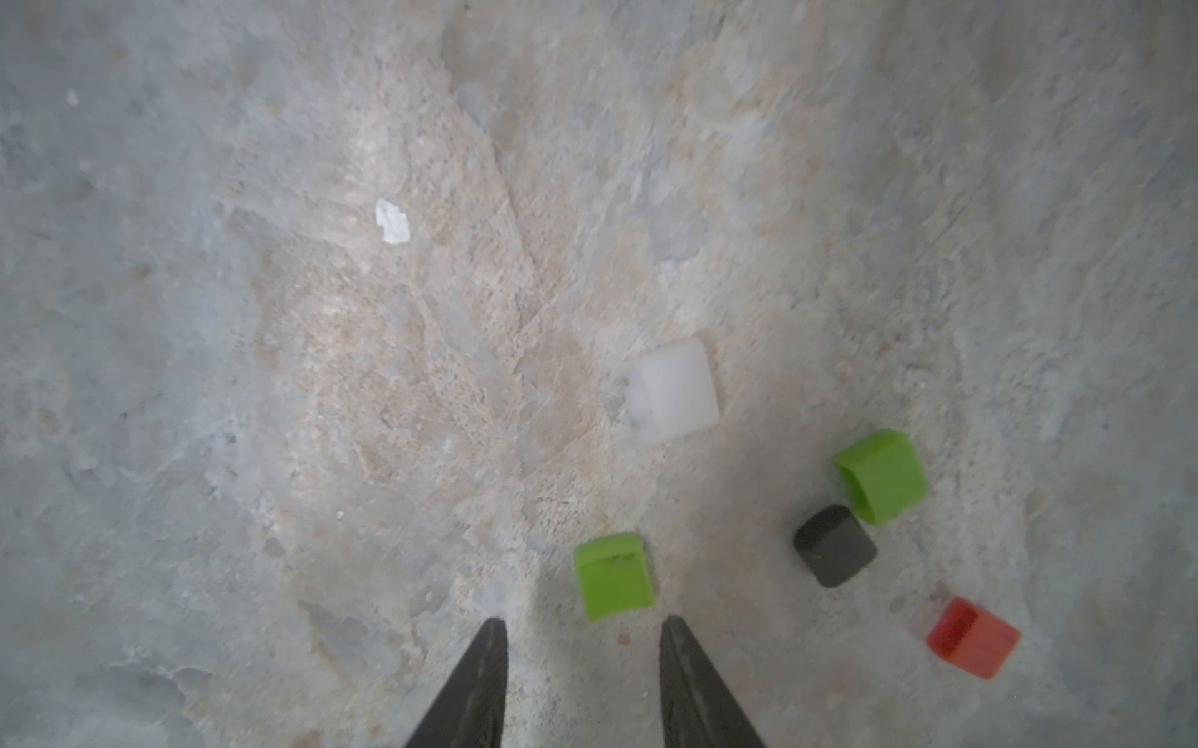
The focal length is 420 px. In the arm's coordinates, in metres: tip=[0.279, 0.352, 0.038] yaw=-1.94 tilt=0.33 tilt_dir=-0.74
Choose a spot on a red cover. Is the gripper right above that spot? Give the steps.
Red cover: at (973, 637)
Spot straight below the gripper: (577, 597)
Error right in the image: about 0.114 m
Error up in the image: about -0.017 m
Image right, in the arm's axes = (cos(yaw), sin(yaw)) = (cos(-1.94), sin(-1.94)) = (-0.361, -0.933)
Image up, in the arm's axes = (-sin(yaw), cos(yaw)) = (0.933, -0.361)
Move = error right * image right + error up * image up = 0.114 * (-0.361, -0.933) + (-0.017) * (0.933, -0.361) = (-0.057, -0.100) m
New position = tip + move = (0.279, 0.352) + (-0.057, -0.100) = (0.222, 0.252) m
Length of the move = sqrt((-0.057)^2 + (-0.100)^2) = 0.115 m
Lined up (within 0.02 m)? 0.115 >= 0.02, so no
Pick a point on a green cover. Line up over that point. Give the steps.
Green cover: at (611, 576)
Spot straight below the gripper: (577, 597)
Error right in the image: about 0.009 m
Error up in the image: about 0.005 m
Image right, in the arm's axes = (cos(yaw), sin(yaw)) = (cos(-1.94), sin(-1.94)) = (-0.361, -0.933)
Image up, in the arm's axes = (-sin(yaw), cos(yaw)) = (0.933, -0.361)
Move = error right * image right + error up * image up = 0.009 * (-0.361, -0.933) + 0.005 * (0.933, -0.361) = (0.001, -0.010) m
New position = tip + move = (0.279, 0.352) + (0.001, -0.010) = (0.280, 0.342) m
Length of the move = sqrt(0.001^2 + (-0.010)^2) = 0.010 m
Already lined up (within 0.02 m)? 0.010 < 0.02, so yes
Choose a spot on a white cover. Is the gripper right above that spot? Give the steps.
White cover: at (674, 393)
Spot straight below the gripper: (577, 597)
Error right in the image: about 0.024 m
Error up in the image: about 0.050 m
Image right, in the arm's axes = (cos(yaw), sin(yaw)) = (cos(-1.94), sin(-1.94)) = (-0.361, -0.933)
Image up, in the arm's axes = (-sin(yaw), cos(yaw)) = (0.933, -0.361)
Move = error right * image right + error up * image up = 0.024 * (-0.361, -0.933) + 0.050 * (0.933, -0.361) = (0.038, -0.040) m
New position = tip + move = (0.279, 0.352) + (0.038, -0.040) = (0.317, 0.312) m
Length of the move = sqrt(0.038^2 + (-0.040)^2) = 0.055 m
Lined up (within 0.02 m)? 0.055 >= 0.02, so no
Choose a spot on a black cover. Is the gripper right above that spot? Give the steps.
Black cover: at (835, 546)
Spot straight below the gripper: (577, 597)
Error right in the image: about 0.069 m
Error up in the image: about 0.011 m
Image right, in the arm's axes = (cos(yaw), sin(yaw)) = (cos(-1.94), sin(-1.94)) = (-0.361, -0.933)
Image up, in the arm's axes = (-sin(yaw), cos(yaw)) = (0.933, -0.361)
Move = error right * image right + error up * image up = 0.069 * (-0.361, -0.933) + 0.011 * (0.933, -0.361) = (-0.015, -0.068) m
New position = tip + move = (0.279, 0.352) + (-0.015, -0.068) = (0.264, 0.284) m
Length of the move = sqrt((-0.015)^2 + (-0.068)^2) = 0.070 m
Lined up (within 0.02 m)? 0.070 >= 0.02, so no
